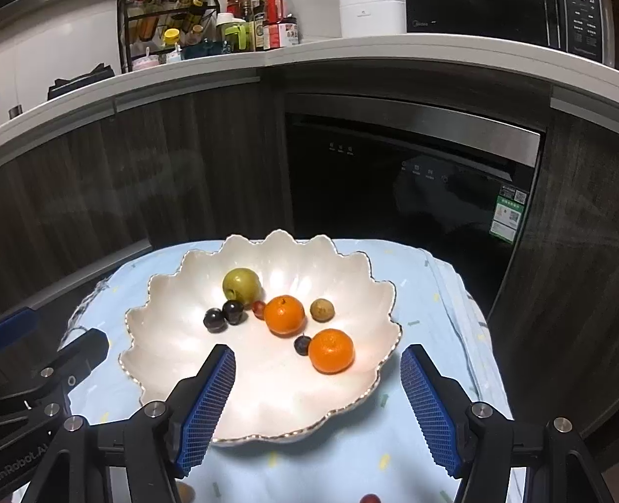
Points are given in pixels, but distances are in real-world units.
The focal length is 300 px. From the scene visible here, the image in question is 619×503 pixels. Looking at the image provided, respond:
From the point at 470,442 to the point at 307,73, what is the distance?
2.269 feet

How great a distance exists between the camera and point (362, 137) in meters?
0.551

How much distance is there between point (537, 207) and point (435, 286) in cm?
19.1

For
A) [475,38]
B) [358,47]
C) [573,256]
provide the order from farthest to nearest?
[358,47] → [573,256] → [475,38]

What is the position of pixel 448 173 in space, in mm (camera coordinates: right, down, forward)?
(219, -126, 437)

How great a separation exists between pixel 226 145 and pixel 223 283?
45.9cm

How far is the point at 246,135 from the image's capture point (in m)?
0.719

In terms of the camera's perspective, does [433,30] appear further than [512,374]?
Yes

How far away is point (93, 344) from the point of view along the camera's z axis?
0.395 feet

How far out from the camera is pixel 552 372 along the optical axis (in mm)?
371

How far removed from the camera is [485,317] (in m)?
0.470

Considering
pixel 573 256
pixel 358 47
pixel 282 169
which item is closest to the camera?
pixel 573 256

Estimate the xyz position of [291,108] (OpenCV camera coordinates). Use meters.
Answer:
(-0.044, -0.348, 0.680)

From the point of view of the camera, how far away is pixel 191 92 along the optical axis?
0.579 meters

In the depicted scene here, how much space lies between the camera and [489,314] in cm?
46.2

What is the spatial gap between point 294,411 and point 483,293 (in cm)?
38.8

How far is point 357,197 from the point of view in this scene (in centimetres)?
63.2

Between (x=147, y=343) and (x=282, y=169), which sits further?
(x=282, y=169)

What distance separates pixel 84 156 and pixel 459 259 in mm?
761

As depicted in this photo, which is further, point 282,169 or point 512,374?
point 282,169

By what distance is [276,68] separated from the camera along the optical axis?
657mm

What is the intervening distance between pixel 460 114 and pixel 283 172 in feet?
1.743

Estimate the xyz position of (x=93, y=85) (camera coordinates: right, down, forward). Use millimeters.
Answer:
(-424, -330, 415)
